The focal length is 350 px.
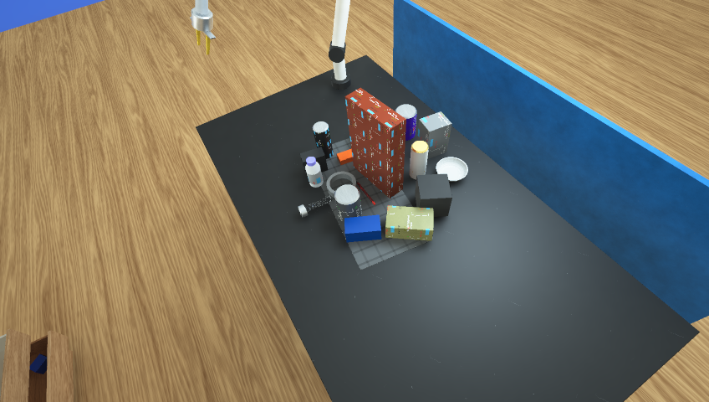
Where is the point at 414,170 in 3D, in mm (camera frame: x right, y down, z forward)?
(191, -97, 1128)

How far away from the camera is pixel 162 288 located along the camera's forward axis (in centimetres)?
183.4

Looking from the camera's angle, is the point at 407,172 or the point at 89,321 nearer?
the point at 407,172

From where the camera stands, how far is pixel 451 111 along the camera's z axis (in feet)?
4.997

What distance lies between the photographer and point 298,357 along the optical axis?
1582 mm

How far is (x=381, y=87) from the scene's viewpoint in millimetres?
1467

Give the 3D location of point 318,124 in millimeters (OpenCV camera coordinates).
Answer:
(-119, -251, 1161)

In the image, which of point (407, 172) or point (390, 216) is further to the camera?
point (407, 172)

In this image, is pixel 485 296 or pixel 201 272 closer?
pixel 485 296

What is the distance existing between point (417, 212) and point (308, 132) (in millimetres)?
562

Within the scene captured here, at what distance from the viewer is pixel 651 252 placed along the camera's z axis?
1018 millimetres

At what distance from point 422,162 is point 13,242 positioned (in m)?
2.461

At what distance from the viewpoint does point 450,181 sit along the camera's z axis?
113.1cm

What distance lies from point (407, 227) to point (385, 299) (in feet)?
0.676

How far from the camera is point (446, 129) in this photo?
1134mm

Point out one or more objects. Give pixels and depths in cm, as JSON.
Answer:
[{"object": "bowl", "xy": [452, 168], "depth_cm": 117.6}, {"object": "box", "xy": [434, 193], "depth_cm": 100.7}, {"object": "bolt", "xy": [313, 206], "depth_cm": 110.3}, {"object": "block", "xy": [363, 228], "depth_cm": 101.2}]

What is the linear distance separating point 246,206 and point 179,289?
0.969 m

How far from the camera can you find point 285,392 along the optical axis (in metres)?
1.503
